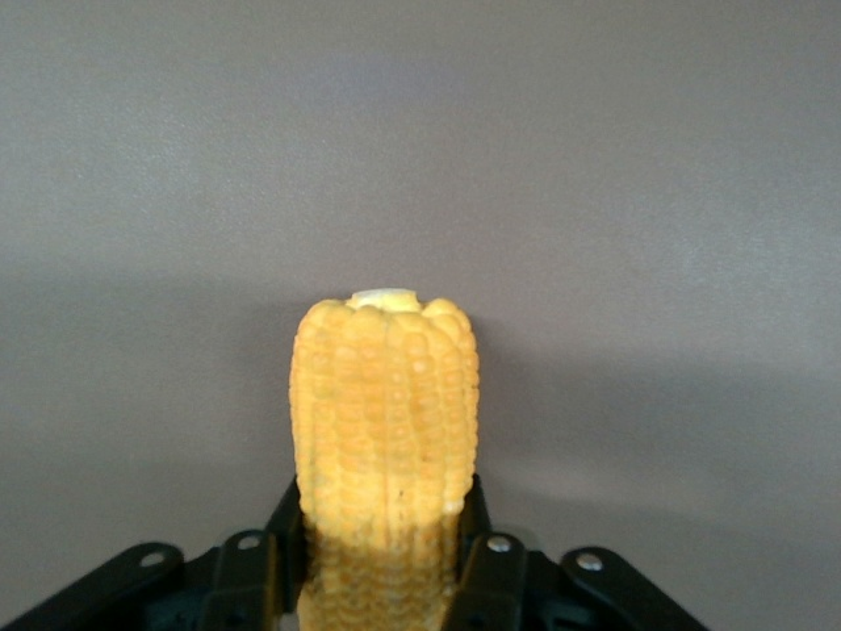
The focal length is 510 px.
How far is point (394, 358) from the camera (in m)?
0.125
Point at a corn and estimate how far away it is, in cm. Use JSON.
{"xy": [384, 377], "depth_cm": 12.4}
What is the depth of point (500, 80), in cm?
15.3
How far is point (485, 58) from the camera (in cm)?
15.3
